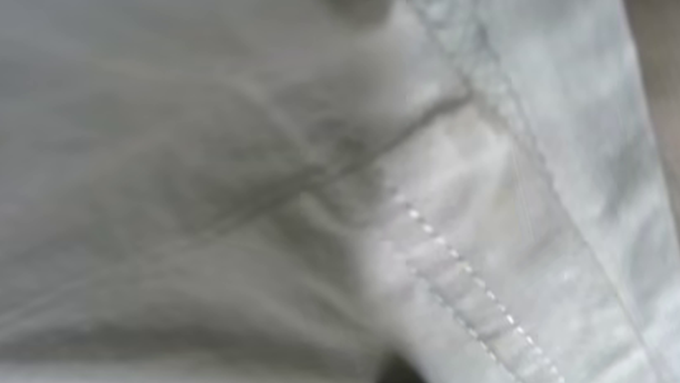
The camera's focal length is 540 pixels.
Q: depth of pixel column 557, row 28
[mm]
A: 60 millimetres.
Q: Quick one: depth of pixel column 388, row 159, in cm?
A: 7.2 centimetres.
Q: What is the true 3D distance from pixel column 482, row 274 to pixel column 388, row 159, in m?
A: 0.024 metres.
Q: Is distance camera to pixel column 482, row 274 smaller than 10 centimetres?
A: Yes.
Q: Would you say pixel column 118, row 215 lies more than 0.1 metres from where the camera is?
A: No.
